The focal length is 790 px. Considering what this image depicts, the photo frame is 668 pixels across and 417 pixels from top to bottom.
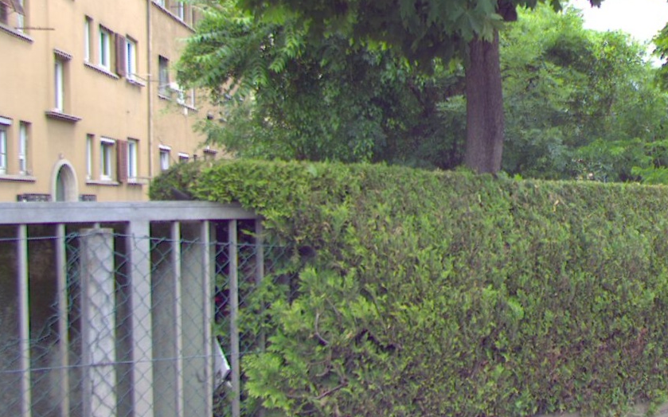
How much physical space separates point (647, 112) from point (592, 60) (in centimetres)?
157

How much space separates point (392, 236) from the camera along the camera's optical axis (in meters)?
3.89

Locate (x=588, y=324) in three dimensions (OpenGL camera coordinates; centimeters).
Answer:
(161, -71, -481)

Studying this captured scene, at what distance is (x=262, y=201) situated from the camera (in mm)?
3619

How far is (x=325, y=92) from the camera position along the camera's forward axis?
1300 cm

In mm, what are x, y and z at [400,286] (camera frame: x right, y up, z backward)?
(333, -369, -3901)

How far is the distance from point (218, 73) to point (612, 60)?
6.15 metres

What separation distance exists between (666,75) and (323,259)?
583 centimetres

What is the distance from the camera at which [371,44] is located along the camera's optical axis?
17.5ft

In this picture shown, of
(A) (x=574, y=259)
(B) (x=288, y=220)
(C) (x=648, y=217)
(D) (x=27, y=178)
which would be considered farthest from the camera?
(D) (x=27, y=178)

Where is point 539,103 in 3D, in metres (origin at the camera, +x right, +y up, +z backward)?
(3.02, 1.48, -11.34)

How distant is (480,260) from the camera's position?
4.23 meters

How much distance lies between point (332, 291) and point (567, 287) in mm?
1690

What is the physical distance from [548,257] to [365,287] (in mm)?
1338

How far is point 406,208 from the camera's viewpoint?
4000 mm

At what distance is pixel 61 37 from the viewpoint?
19.8 meters

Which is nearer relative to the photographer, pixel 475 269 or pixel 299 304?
pixel 299 304

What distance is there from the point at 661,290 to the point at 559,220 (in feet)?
3.77

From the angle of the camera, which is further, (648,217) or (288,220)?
(648,217)

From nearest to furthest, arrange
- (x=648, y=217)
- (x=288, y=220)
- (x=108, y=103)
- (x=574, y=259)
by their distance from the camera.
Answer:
(x=288, y=220)
(x=574, y=259)
(x=648, y=217)
(x=108, y=103)

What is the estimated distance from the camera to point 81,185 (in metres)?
21.0

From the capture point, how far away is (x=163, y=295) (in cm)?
360

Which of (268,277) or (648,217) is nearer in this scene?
(268,277)
